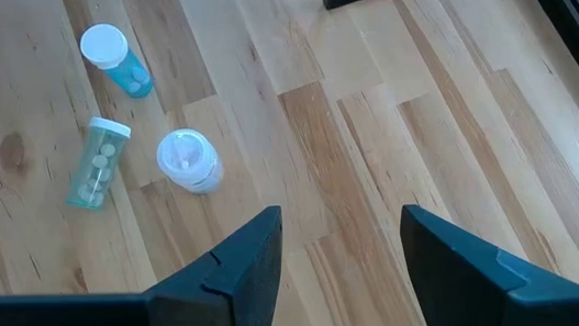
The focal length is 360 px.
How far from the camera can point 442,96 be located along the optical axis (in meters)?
0.300

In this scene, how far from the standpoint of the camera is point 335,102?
294 millimetres

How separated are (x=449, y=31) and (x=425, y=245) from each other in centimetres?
29.1

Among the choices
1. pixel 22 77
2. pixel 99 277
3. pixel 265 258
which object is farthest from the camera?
pixel 22 77

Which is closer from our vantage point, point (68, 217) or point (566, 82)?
point (68, 217)

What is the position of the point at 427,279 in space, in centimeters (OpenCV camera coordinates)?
(3.4, 2.9, 8.5)

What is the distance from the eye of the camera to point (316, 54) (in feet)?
0.993

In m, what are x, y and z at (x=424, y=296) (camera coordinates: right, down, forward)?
(0.034, 0.034, 0.088)

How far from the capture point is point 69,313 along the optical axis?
0.036 m

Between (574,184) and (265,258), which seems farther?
(574,184)

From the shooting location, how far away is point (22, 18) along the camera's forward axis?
298mm

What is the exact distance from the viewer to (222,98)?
0.952ft

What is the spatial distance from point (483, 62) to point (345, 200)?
7.16 inches

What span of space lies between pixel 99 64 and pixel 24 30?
12.1cm

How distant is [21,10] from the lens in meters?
0.299

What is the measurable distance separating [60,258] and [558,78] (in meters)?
0.436

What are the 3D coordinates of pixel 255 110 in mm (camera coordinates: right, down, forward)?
(-27, -43, 289)

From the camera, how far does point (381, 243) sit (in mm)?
272

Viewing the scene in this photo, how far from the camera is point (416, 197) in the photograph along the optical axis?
28.1 cm

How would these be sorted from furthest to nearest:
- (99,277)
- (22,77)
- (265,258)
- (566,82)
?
1. (566,82)
2. (22,77)
3. (99,277)
4. (265,258)

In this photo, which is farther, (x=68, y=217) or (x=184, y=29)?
(x=184, y=29)

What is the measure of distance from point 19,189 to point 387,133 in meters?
0.280

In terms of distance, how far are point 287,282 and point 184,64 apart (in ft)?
0.628
